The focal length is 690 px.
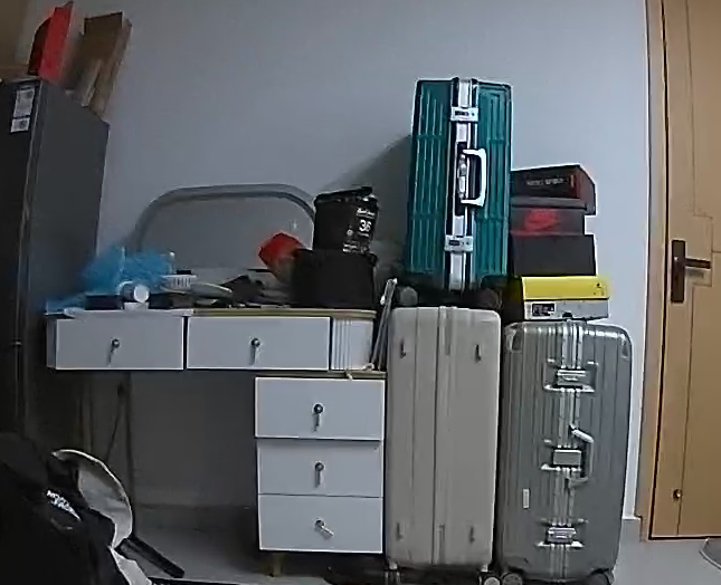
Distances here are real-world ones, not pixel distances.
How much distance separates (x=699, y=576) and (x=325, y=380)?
51.31 inches

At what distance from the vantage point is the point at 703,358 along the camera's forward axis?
2278 mm

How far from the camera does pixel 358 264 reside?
191.8 cm

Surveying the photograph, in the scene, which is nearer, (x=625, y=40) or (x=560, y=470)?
(x=560, y=470)

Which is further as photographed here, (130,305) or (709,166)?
(709,166)

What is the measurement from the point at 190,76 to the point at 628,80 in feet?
5.285

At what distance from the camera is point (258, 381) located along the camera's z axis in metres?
1.836

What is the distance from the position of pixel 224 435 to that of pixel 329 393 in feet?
2.153

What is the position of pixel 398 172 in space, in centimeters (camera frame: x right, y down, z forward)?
(12.3, -42.1, 238.3)

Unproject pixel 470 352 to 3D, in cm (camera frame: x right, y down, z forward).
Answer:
(28.8, 15.6, 179.6)

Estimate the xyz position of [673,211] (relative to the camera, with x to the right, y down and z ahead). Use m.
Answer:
(1.116, -0.333, 2.323)

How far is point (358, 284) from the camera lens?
6.289 feet

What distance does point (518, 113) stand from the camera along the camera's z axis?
2381 millimetres

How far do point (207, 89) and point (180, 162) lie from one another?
0.289 metres

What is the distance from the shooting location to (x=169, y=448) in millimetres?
2313

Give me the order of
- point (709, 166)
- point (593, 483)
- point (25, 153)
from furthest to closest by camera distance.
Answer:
point (709, 166) > point (25, 153) > point (593, 483)

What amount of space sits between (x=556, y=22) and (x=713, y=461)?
1.765 metres

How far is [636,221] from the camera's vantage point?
232.8 cm

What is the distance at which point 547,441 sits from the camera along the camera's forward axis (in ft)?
5.741

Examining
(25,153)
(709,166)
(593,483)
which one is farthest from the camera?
(709,166)

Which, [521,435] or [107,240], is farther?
[107,240]

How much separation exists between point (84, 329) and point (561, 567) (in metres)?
1.497

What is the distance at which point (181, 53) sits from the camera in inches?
97.47
